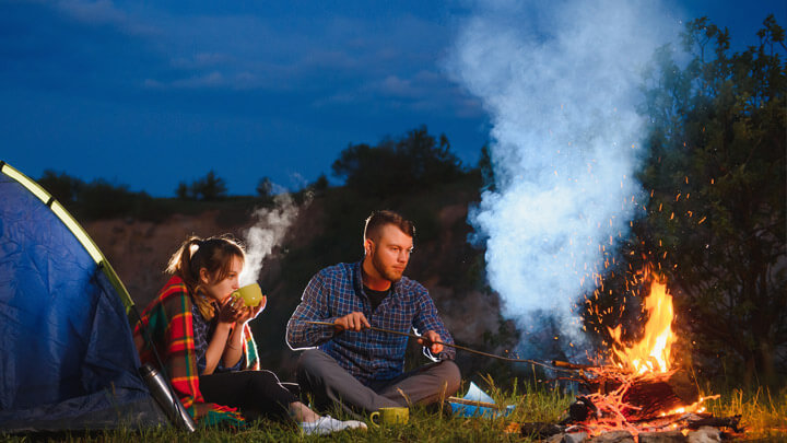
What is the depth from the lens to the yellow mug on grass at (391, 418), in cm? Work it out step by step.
Edges: (369, 417), (409, 417)
Real size parallel to the image plane ≈ 25.5 cm
Apparent size = 409 − 369 = 40 px
Focal length ≈ 690 px
Distance = focal length × real size / apparent size = 690 × 25.5 / 40 = 439.9 cm
